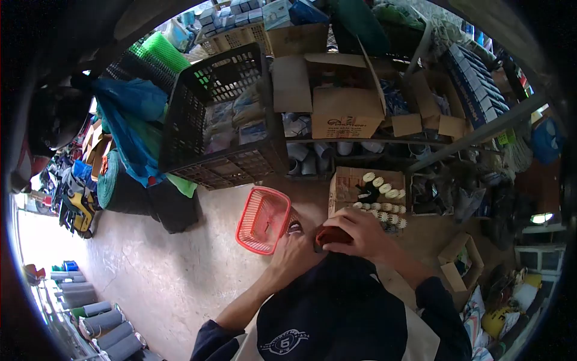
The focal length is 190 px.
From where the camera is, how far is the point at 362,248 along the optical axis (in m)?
0.32

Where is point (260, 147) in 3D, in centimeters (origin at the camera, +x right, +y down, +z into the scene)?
(-9.8, -11.5, 56.9)

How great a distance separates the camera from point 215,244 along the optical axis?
147.7 cm

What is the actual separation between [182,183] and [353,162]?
37.81 inches

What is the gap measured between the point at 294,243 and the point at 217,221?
135.1 cm

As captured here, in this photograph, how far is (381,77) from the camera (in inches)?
25.53

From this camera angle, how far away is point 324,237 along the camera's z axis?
32.4 cm

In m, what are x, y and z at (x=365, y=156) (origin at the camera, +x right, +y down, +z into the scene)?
(0.463, -0.173, 1.100)

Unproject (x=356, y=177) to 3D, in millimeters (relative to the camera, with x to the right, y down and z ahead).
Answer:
(404, -39, 1104)

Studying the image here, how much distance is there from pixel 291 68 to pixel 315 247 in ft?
1.90

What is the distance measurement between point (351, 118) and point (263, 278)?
48.9cm

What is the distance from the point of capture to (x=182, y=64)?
1.13 meters

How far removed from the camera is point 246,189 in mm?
1491

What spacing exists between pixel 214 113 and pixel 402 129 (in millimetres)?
757

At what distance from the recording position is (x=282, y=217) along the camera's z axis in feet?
4.80

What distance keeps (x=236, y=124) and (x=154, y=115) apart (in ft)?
1.07

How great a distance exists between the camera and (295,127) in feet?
2.48

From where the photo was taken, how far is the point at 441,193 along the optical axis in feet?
3.53
